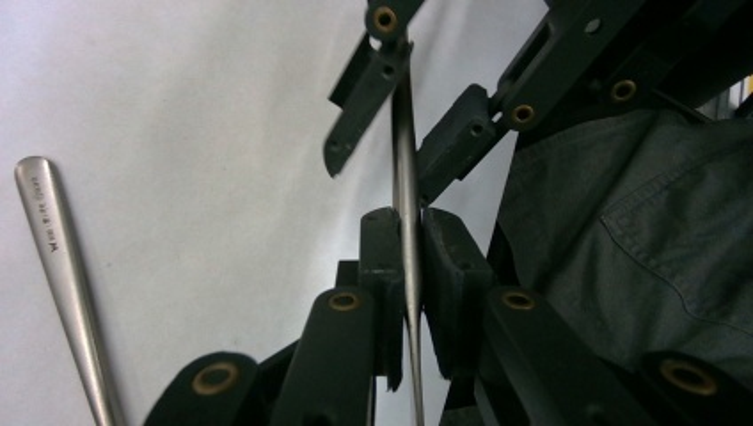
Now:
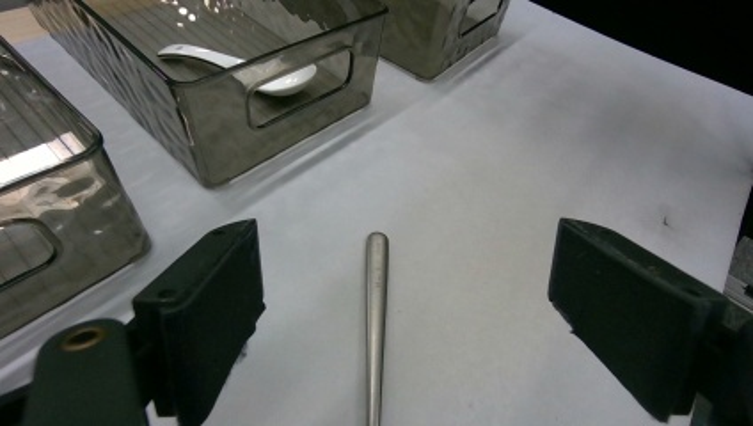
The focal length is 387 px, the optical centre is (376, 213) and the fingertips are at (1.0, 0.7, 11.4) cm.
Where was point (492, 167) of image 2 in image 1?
out of view
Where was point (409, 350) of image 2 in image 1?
[137, 310]
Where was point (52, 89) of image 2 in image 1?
out of view
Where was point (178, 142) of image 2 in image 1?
out of view
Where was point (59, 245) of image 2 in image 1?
out of view
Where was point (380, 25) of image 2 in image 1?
out of view
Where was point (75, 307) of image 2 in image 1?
out of view
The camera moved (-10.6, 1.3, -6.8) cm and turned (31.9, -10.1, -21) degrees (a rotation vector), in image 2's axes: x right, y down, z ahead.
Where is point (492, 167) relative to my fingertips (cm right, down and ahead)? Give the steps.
Same point in image 1: out of view, so can't triangulate
Depth ~ 28.9 cm
Right of the camera = (x - centre x) * depth / focal length = (492 - 376) * 28.9 / 387 = 8.7 cm
Down from the camera = (y - centre y) * depth / focal length = (167 - 213) * 28.9 / 387 = -3.4 cm
From the fingertips = (right, down, depth) - fingertips = (8.7, -3.4, 28.9) - (1.0, 0.7, 11.4) = (7.7, -4.1, 17.5) cm
If I closed now, would that point be between the fingertips? no
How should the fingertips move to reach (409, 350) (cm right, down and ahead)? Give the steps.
Same point in image 1: (137, 310)
Lens distortion: small
Without the rotation = (137, 310) rotated by (-31.9, 10.1, 21) degrees = (111, 461)
Shift in x = 111 - 409 = -298 px
Pixels from centre = 111 - 376 = -265 px
Depth = (focal length * move right - pixels from centre * move ahead) / shift = (387 * (-10.6) - (-265) * (-6.8)) / (-298) = (-4102.2 - 1802) / (-298) = -5904.2 / (-298) = 19.8 cm
Right of the camera = (x - centre x) * depth / focal length = (409 - 376) * 19.8 / 387 = 1.7 cm
Down from the camera = (y - centre y) * depth / focal length = (350 - 213) * 19.8 / 387 = 7.0 cm
From the fingertips = (right, down, depth) - fingertips = (1.7, 7.0, 19.8) - (1.0, 0.7, 11.4) = (0.7, 6.3, 8.4) cm
If I closed now, would that point be between the fingertips? no
